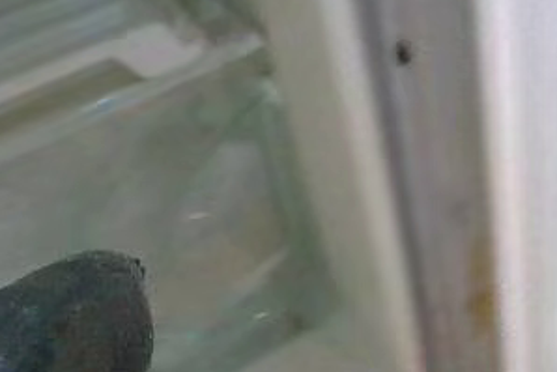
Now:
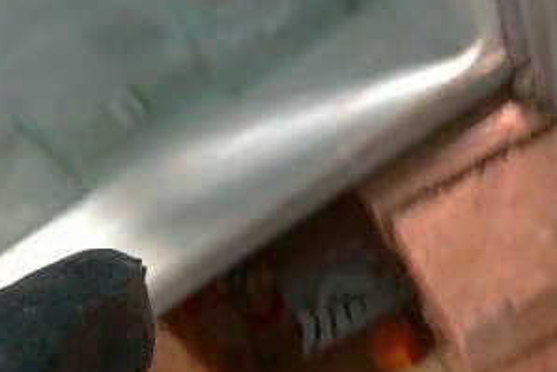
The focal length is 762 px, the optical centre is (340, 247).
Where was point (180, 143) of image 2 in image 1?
out of view
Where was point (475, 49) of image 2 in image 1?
out of view
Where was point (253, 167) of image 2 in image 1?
out of view
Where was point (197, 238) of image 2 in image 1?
out of view
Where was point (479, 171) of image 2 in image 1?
out of view
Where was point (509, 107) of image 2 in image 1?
out of view
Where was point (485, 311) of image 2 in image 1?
out of view
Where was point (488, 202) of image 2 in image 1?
out of view
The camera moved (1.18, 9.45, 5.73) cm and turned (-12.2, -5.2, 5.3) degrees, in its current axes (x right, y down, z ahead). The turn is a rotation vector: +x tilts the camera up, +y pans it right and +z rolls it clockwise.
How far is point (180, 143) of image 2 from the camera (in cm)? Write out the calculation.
Same point in image 1: out of view, so can't triangulate
Depth ≈ 46.8 cm
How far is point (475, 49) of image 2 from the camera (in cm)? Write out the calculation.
Same point in image 1: out of view, so can't triangulate
Depth ≈ 43.7 cm
